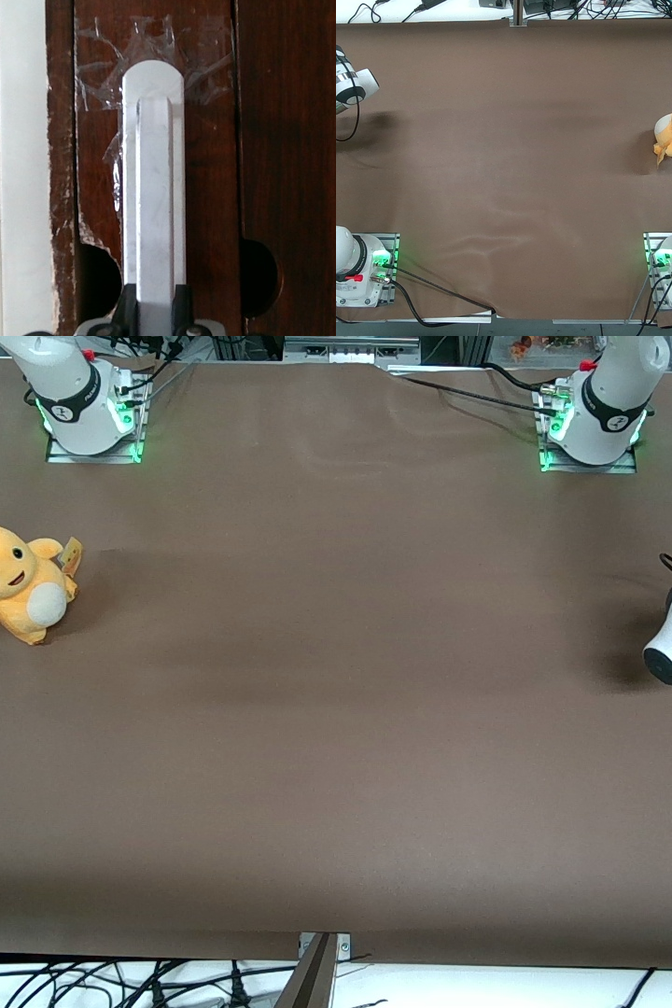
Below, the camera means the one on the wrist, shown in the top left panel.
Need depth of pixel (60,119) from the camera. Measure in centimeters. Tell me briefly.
The camera is separated from pixel (60,119) by 18.0 centimeters.
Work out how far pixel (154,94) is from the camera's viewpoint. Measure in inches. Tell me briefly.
The distance between the lens and pixel (154,94) is 6.9 inches.
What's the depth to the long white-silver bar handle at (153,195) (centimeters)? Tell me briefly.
In camera coordinates, the long white-silver bar handle at (153,195) has a depth of 15.3 centimeters.
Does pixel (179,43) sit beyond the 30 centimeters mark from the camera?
no
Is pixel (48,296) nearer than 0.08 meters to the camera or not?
no
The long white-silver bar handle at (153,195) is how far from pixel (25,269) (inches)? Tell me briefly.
Pixel (25,269) and the long white-silver bar handle at (153,195) are 3.6 inches apart.
